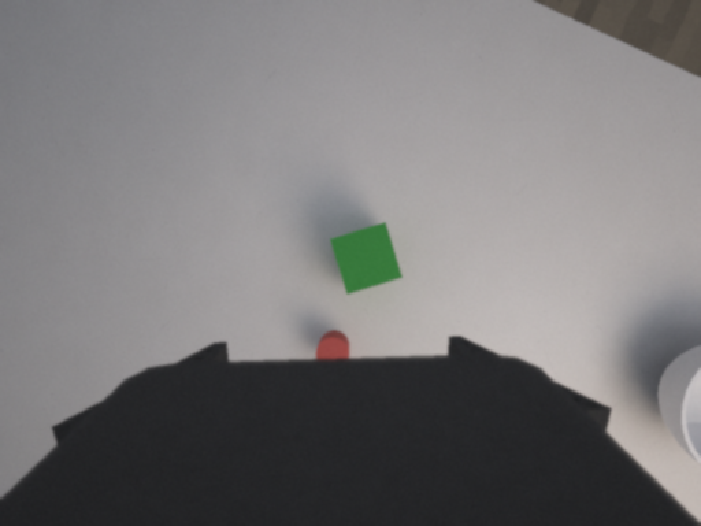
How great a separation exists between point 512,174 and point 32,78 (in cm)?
38.9

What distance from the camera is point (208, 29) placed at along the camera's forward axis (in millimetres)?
258

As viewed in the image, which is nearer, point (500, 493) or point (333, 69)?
point (500, 493)

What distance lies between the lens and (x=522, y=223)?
10.31 inches

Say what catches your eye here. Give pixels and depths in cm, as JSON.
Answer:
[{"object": "cylinder", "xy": [333, 345], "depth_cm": 24.4}, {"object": "block", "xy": [366, 258], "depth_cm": 22.4}]

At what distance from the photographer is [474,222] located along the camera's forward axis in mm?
262

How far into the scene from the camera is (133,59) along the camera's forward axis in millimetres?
259

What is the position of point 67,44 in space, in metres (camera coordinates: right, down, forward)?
(-0.224, -0.173, 0.259)

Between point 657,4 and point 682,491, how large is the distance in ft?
4.543

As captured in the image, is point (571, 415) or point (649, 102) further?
point (649, 102)

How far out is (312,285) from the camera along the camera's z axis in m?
0.266

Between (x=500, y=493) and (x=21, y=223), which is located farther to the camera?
(x=21, y=223)

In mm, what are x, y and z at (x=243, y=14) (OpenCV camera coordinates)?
(-84, -195, 257)

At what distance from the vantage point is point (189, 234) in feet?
0.869

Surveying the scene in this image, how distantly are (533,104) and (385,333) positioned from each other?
21.5cm

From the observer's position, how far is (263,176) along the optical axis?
262 millimetres

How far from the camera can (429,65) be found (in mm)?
258
